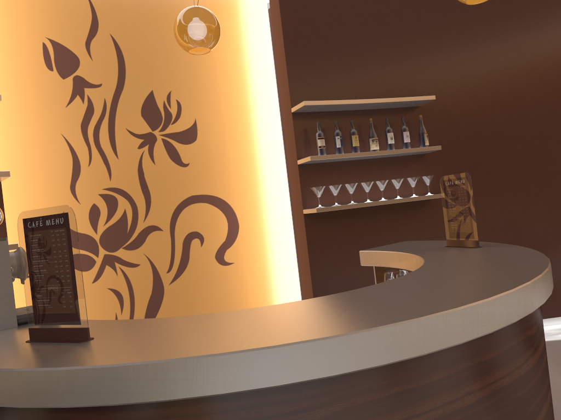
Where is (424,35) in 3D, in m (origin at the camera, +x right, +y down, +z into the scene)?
(1.34, -1.63, 4.54)

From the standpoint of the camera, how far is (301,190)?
412 cm

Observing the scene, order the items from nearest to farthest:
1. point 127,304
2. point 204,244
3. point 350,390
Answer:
point 350,390
point 127,304
point 204,244

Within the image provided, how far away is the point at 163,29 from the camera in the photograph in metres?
4.39

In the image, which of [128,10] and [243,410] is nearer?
[243,410]

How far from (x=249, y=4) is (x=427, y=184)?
249 cm

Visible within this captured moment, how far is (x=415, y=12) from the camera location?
4528 mm

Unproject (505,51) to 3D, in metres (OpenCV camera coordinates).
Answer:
(2.16, -1.52, 4.66)

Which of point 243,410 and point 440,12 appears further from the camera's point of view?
point 440,12

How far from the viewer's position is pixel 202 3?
4.60 metres

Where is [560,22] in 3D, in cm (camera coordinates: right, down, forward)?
(270, -181, 468)

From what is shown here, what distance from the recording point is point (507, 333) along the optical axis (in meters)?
1.54

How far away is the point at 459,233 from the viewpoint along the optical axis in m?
2.75

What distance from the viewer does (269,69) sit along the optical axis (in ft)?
16.1

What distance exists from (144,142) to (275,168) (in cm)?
132

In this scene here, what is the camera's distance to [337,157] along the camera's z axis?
398 centimetres

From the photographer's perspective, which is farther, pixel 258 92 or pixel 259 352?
pixel 258 92

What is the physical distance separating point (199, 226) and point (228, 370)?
336 centimetres

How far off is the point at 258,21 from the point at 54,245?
3.97m

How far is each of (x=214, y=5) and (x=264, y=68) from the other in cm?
75

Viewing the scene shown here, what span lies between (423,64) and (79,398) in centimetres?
422

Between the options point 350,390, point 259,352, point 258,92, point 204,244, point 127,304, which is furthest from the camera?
point 258,92

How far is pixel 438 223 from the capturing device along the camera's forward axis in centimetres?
452
